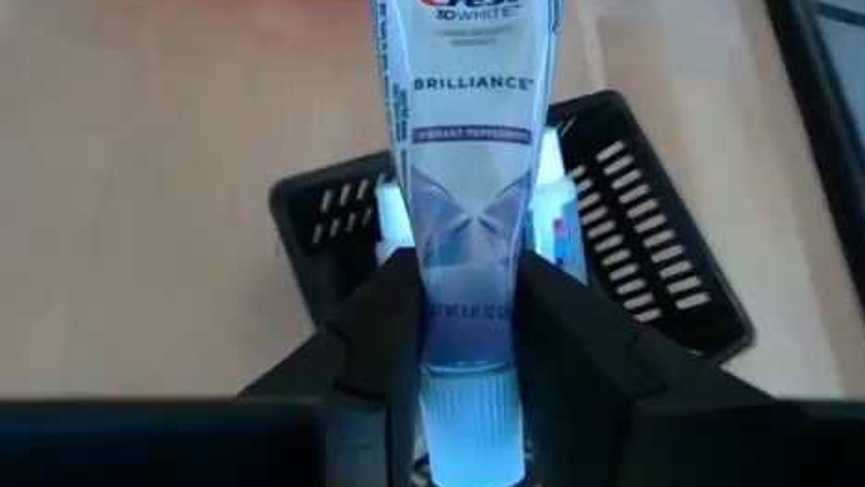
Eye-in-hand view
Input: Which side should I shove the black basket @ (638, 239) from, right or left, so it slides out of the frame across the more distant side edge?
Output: Right
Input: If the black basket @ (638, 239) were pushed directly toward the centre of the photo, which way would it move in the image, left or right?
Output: Left
